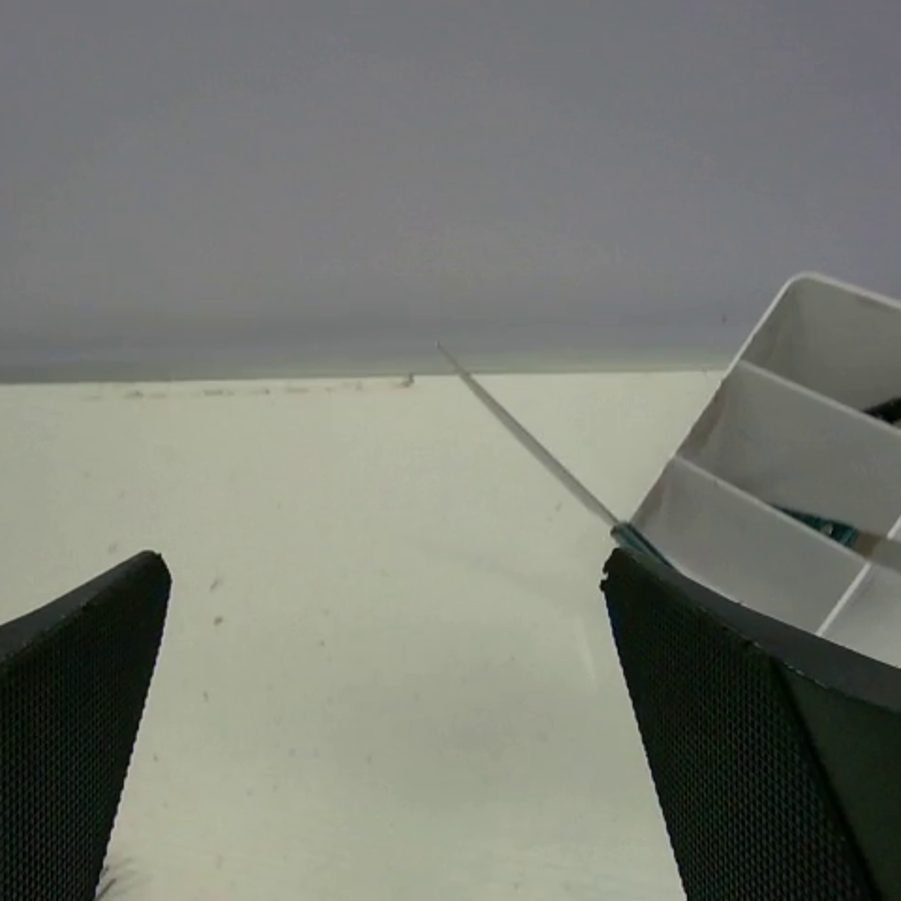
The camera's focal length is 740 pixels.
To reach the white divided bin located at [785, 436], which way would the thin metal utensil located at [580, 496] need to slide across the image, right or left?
right
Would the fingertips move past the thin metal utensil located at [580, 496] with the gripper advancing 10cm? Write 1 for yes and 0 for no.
0
